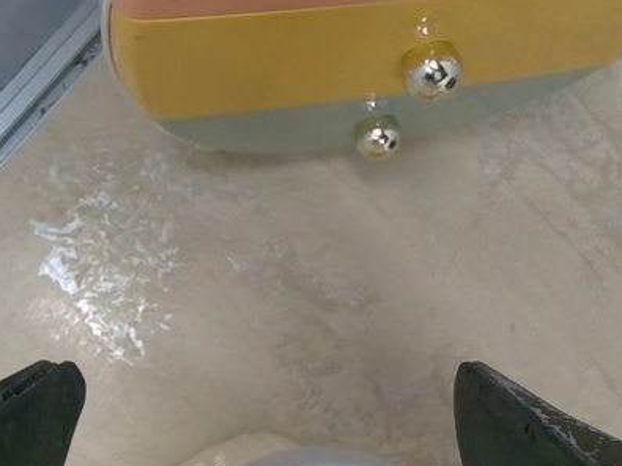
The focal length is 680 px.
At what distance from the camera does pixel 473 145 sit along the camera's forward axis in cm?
41.2

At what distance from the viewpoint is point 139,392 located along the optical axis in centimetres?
35.3

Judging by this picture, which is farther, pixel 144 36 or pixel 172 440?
pixel 172 440

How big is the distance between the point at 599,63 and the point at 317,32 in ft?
0.51

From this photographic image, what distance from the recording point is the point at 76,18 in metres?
0.41

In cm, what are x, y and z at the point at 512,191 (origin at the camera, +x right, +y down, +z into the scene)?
(12.1, -2.5, 41.2)

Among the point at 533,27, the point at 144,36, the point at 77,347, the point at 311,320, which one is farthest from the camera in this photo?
the point at 311,320

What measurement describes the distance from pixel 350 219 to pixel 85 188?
0.15 m

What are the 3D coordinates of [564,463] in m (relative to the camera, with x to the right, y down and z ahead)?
(0.034, 0.031, 0.089)

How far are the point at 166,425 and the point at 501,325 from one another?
0.20m

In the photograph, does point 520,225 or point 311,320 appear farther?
point 520,225

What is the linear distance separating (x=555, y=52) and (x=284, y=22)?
5.14 inches

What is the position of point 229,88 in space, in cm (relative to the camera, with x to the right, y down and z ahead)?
(-3.1, -5.4, 25.9)

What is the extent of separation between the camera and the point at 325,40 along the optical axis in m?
0.23

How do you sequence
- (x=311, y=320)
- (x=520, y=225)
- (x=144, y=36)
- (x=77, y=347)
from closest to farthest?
(x=144, y=36) < (x=77, y=347) < (x=311, y=320) < (x=520, y=225)

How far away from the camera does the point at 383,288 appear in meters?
0.39

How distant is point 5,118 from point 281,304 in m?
0.19

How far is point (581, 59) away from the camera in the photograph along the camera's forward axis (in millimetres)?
303

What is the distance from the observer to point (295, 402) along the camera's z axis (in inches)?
14.45

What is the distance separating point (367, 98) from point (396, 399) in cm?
17.3

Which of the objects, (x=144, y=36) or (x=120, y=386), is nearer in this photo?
(x=144, y=36)

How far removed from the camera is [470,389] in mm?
135

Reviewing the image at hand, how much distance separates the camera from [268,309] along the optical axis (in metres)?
0.37
